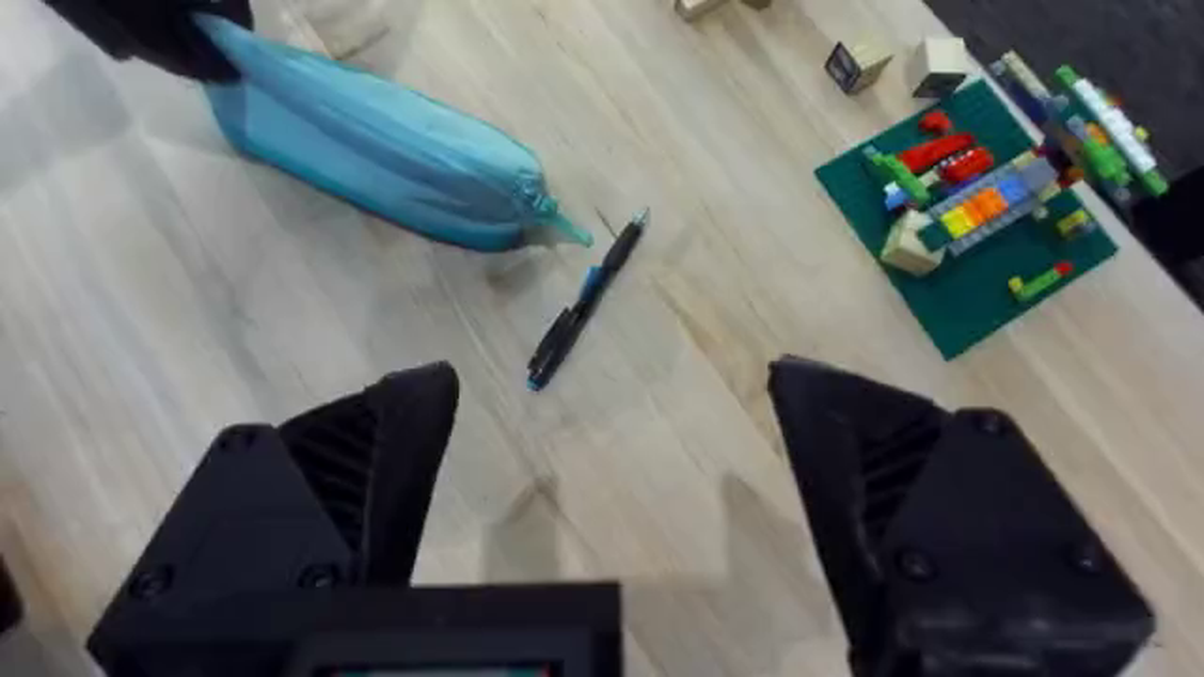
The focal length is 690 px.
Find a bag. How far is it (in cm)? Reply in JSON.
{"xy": [332, 123], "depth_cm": 39.2}
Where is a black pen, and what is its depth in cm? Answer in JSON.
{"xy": [557, 341], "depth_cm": 44.1}
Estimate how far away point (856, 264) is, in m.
0.476
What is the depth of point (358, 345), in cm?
43.9
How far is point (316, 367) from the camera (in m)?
0.434
